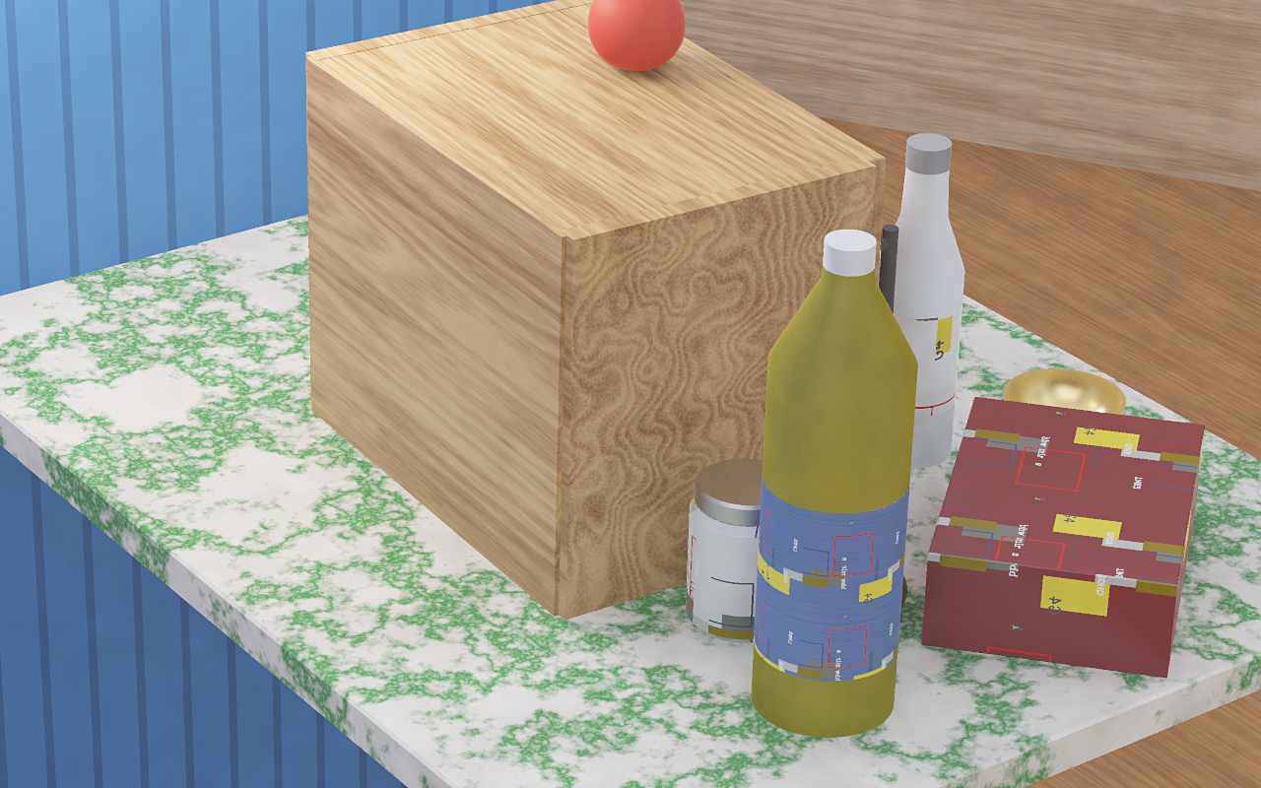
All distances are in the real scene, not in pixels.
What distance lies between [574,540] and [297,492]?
0.822ft

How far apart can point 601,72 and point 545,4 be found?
0.412 ft

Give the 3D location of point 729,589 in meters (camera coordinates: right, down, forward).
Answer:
(0.062, 0.122, 2.300)

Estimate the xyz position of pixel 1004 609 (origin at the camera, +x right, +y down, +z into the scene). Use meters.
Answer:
(0.233, 0.134, 2.302)

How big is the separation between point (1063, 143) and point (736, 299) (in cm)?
265.3

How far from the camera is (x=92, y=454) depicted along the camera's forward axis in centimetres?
252.0

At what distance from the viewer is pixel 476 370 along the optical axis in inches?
92.87

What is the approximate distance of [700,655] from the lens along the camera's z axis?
2.309m

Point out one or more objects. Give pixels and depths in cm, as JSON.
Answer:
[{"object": "bottle", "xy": [929, 294], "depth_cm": 247.3}]

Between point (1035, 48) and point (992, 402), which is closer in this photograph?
point (992, 402)

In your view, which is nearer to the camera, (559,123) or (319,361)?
(559,123)

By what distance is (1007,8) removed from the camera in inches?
190.77

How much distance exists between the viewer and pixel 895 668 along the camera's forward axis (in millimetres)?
2242

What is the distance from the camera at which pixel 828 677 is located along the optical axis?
86.95 inches

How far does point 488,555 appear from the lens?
7.890 ft

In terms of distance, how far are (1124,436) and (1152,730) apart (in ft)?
0.765

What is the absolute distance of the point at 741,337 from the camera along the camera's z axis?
7.632 ft
